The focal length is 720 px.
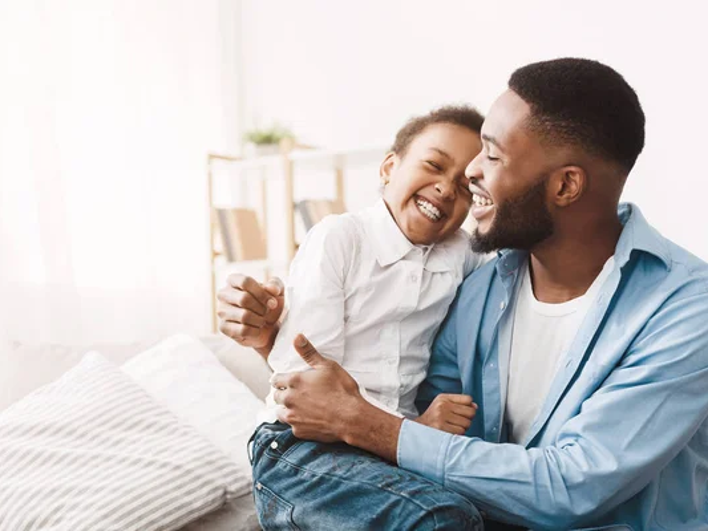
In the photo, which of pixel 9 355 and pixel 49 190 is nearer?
pixel 9 355

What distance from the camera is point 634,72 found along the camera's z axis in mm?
2691

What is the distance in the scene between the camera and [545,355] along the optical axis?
1319 mm

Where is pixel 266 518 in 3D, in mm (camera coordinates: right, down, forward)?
(-146, 421, 1203)

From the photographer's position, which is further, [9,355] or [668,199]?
[668,199]

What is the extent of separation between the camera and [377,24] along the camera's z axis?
3559 mm

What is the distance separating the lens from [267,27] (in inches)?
160

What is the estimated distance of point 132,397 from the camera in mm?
1726

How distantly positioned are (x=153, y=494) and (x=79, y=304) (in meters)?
2.20

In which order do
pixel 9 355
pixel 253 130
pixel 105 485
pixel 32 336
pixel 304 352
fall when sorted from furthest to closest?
pixel 253 130 → pixel 32 336 → pixel 9 355 → pixel 105 485 → pixel 304 352

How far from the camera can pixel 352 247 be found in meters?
1.36

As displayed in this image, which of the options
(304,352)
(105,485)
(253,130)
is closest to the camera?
(304,352)

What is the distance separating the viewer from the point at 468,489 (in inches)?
43.3

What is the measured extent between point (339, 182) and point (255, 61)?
1.05 metres

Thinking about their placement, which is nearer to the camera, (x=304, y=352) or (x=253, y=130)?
(x=304, y=352)

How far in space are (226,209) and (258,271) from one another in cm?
41

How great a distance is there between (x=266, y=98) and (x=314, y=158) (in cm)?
100

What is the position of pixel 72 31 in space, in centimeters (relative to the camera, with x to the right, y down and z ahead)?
(-133, -110, 342)

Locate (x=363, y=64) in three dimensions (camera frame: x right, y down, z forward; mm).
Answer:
(47, -1012, 3632)

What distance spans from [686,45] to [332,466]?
7.15 ft

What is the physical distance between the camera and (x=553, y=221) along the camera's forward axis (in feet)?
4.20

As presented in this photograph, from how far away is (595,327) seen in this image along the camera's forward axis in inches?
47.2

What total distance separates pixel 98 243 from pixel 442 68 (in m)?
1.85
